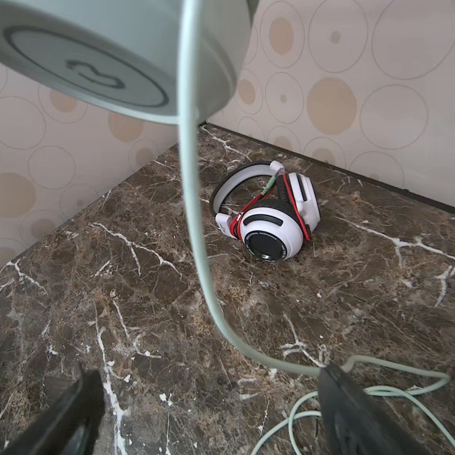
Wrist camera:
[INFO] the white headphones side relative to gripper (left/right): right
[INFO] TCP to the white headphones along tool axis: 271mm
